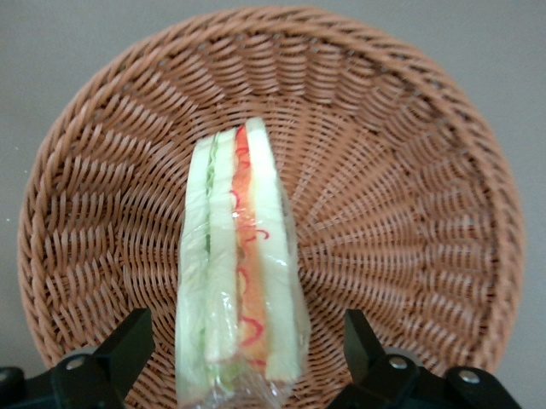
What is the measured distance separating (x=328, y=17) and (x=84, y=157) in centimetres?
16.1

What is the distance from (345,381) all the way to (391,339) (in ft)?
0.14

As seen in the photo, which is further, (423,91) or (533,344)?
(533,344)

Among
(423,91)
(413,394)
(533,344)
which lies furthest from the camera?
(533,344)

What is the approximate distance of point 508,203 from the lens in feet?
0.61

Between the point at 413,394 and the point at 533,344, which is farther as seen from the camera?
the point at 533,344

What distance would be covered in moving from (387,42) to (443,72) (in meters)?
0.03

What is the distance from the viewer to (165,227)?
0.23 m

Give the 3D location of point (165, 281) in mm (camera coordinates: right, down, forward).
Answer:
(-79, 52, 237)

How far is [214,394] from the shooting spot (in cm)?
12.1

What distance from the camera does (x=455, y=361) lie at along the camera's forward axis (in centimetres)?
20.3

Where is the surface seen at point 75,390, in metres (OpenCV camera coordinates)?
(-0.055, 0.050, 0.090)

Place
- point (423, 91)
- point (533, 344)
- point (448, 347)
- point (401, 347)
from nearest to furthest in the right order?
point (423, 91), point (448, 347), point (401, 347), point (533, 344)

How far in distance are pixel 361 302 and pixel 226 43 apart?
190mm

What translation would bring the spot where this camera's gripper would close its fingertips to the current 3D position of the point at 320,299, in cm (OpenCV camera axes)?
(4.4, 1.3, 7.4)

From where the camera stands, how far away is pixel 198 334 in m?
0.13

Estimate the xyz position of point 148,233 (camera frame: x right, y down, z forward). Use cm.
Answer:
(-8.9, 1.8, 23.4)

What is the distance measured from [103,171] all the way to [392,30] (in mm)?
220

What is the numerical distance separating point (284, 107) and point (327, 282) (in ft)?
0.41

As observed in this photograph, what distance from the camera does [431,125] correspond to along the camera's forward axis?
192 mm

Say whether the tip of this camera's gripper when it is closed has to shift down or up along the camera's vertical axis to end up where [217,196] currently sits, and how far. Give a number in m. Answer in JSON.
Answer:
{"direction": "up", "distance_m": 0.059}

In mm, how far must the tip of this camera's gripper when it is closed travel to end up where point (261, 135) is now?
97

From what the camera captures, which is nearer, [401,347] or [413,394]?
[413,394]

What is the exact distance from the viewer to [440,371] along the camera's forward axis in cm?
20.8

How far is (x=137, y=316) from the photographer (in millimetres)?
137

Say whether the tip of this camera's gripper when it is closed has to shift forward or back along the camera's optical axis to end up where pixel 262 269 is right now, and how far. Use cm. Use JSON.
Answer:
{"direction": "back", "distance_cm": 2.4}

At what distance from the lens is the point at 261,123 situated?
19.6cm
